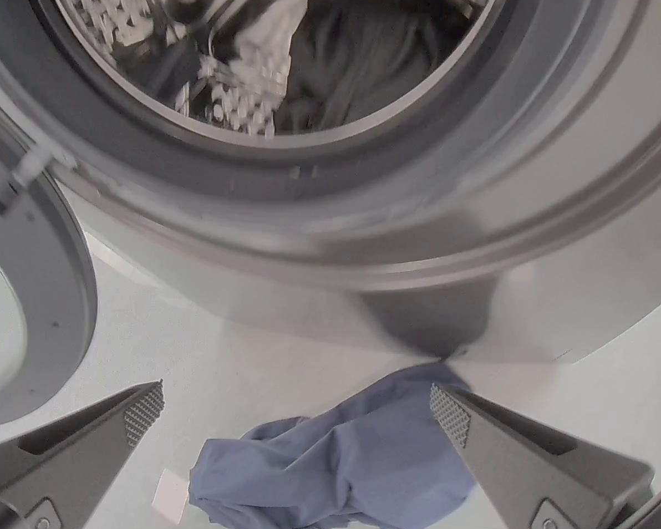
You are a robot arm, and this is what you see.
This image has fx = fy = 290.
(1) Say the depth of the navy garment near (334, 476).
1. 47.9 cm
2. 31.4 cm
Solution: 2
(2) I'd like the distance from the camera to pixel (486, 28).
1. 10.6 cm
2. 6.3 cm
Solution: 1
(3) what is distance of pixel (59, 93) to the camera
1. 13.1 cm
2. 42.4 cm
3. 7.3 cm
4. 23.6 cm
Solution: 1
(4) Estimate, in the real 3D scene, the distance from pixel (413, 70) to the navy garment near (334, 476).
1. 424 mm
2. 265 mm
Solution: 1
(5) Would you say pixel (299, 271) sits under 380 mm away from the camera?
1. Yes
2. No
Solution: 1
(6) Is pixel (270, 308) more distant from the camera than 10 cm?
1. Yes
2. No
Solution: 1
